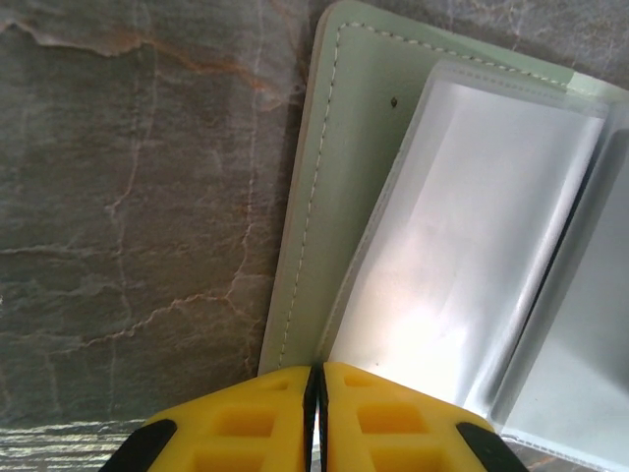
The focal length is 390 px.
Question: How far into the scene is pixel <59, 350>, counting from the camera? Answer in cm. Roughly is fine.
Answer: 7cm

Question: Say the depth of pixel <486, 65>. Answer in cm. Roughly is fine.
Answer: 8cm

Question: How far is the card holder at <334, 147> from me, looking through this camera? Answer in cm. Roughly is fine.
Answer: 7cm

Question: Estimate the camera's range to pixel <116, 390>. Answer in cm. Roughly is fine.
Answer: 8cm

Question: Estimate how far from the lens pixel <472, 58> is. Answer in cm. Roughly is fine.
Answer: 8cm

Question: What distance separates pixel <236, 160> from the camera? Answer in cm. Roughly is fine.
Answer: 7cm

